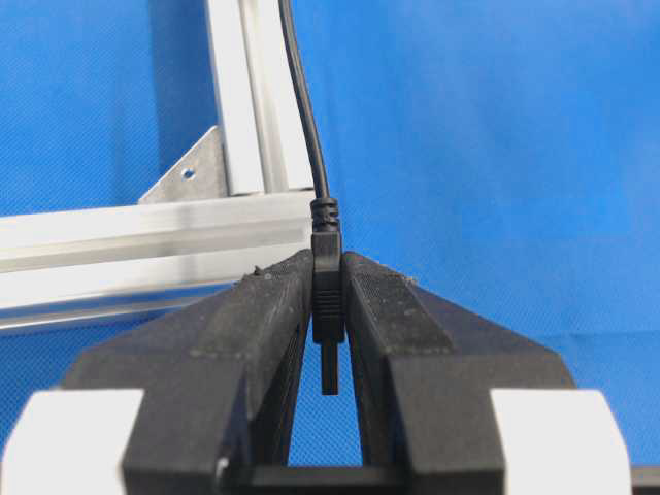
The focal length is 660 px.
Is the spot at (229,234) farther from the camera than the spot at (458,93)? Answer yes or no.
Answer: no
Give me the depth of the spot at (629,81). Report lengths in millimetres. Tell me briefly.
Answer: The camera is 297 mm from the spot at (629,81).
How far from the camera would you say the spot at (514,229) is? Report lengths in millimetres. Tell me briefly.
Answer: Approximately 258 mm.
Is the camera more than 400 mm away from the spot at (618,73)? Answer yes or no.
Answer: no
Does the spot at (270,288) lie beyond 90 mm of the camera? Answer yes or no.
Answer: yes
Could you estimate how far the spot at (300,421) is from the camera? Report lengths in millimetres. Tell me briefly.
Answer: 218 mm.
What's the spatial distance between the spot at (514,229) and the spot at (270,288)? Report lengths in millimetres. Tell me briefly.
Answer: About 167 mm apart.
What is the direct line distance between the spot at (458,93) and the spot at (618,73)? Report lengths in millimetres. Tell me briefly.
Answer: They're about 80 mm apart.
